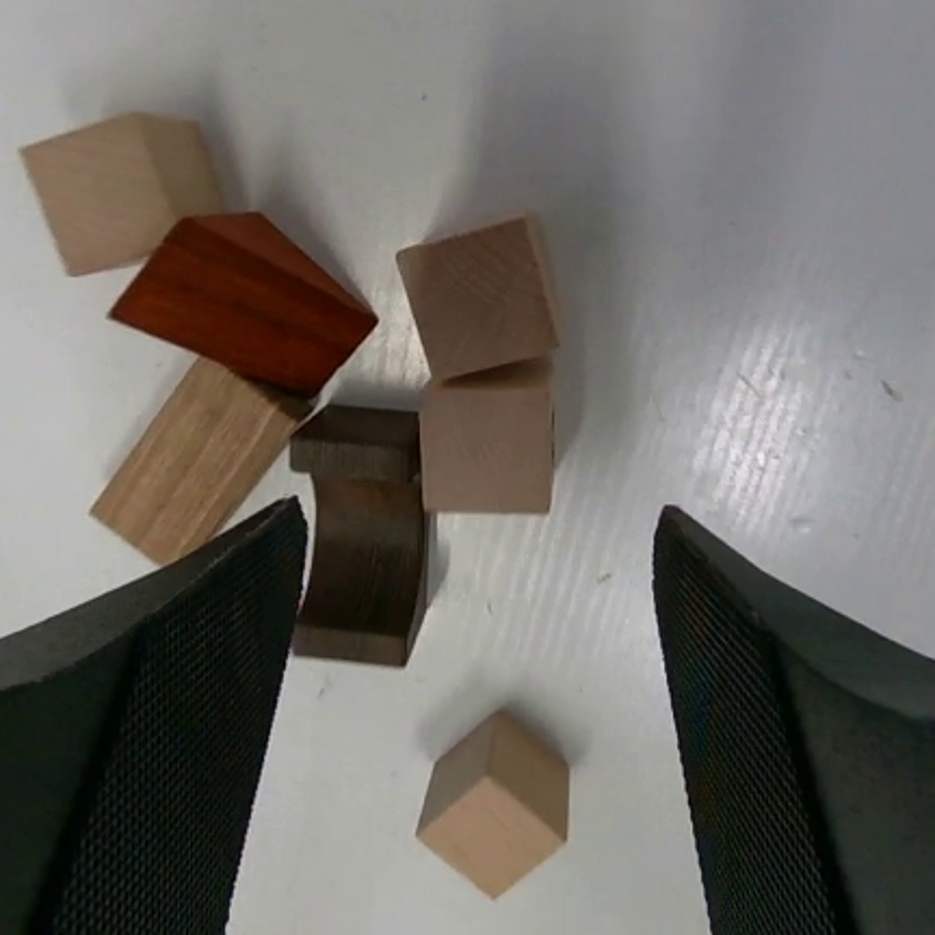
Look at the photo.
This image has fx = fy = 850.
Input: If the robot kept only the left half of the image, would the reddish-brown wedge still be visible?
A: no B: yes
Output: B: yes
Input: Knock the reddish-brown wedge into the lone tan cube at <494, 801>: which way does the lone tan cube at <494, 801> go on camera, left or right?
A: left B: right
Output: B: right
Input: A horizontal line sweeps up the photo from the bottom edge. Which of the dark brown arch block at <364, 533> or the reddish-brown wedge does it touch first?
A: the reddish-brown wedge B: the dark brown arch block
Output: B: the dark brown arch block
